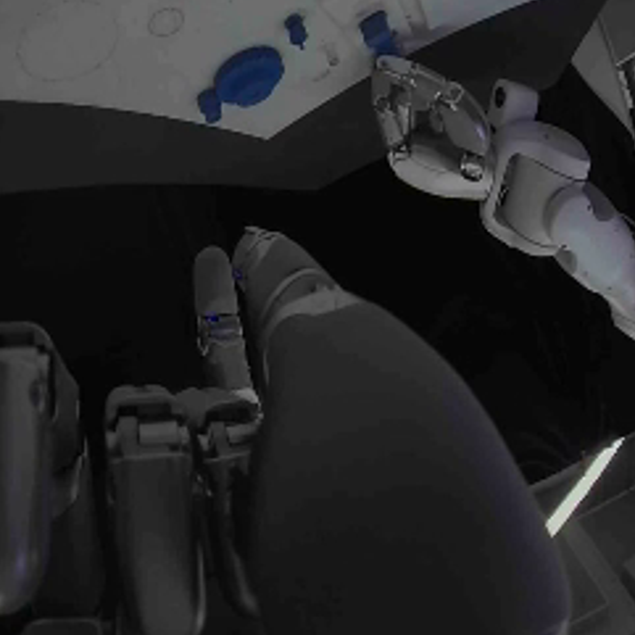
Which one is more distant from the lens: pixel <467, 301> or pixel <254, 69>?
pixel <467, 301>

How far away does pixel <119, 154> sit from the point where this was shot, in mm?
approx. 318 millimeters

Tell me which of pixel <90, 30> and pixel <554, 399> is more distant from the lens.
pixel <554, 399>

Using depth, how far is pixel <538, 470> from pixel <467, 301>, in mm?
approx. 695 millimeters

